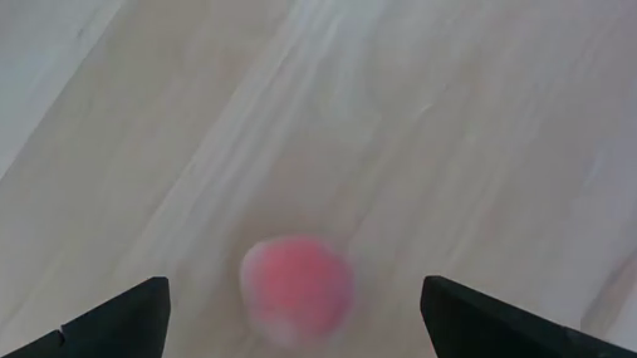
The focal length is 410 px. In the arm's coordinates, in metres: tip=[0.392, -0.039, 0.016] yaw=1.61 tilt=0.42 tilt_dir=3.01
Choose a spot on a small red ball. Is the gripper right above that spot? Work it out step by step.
Small red ball: pixel (297, 275)
Spot straight below the gripper: (299, 298)
Error right in the picture ≈ -0.002 m
Error up in the picture ≈ 0.006 m
Picture right, in the arm's axes = (cos(yaw), sin(yaw)) = (cos(1.61), sin(1.61)) = (-0.039, 0.999)
Picture up, in the arm's axes = (-sin(yaw), cos(yaw)) = (-0.999, -0.039)
Move = error right · picture right + error up · picture up = -0.002 · (-0.039, 0.999) + 0.006 · (-0.999, -0.039) = (-0.006, -0.002) m
New position = tip + move = (0.392, -0.039) + (-0.006, -0.002) = (0.386, -0.041) m
Length of the move = √((-0.006)² + (-0.002)²) = 0.006 m
Lined up (within 0.02 m)? 0.006 < 0.02, so yes
